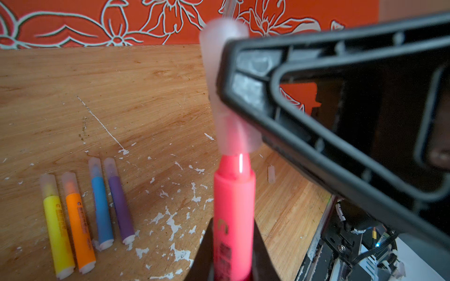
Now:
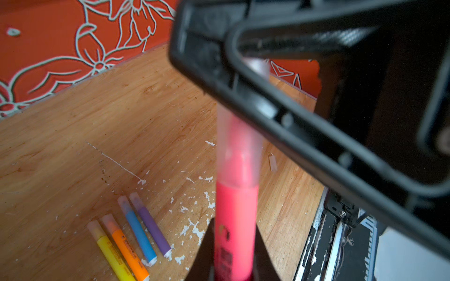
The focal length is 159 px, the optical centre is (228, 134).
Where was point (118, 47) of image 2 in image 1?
[141, 30]
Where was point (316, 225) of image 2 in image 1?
[311, 255]
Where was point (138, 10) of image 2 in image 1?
[171, 6]
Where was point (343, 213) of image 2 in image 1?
[342, 248]
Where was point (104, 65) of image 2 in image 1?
[122, 41]
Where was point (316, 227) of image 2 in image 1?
[310, 258]
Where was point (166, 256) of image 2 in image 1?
[126, 243]
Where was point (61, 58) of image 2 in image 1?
[84, 18]
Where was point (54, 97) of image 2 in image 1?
[60, 49]
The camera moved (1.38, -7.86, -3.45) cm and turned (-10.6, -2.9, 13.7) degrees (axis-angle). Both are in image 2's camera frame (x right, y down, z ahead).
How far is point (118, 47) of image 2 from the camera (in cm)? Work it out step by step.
Match in image 1: (141, 30)
Lens distortion: small, but non-square pixels can throw off triangulation
Depth by eye ≈ 53.3 cm
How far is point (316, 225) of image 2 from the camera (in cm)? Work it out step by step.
Match in image 1: (311, 255)
Lens distortion: small, but non-square pixels can throw off triangulation
Depth by eye ≈ 34.9 cm
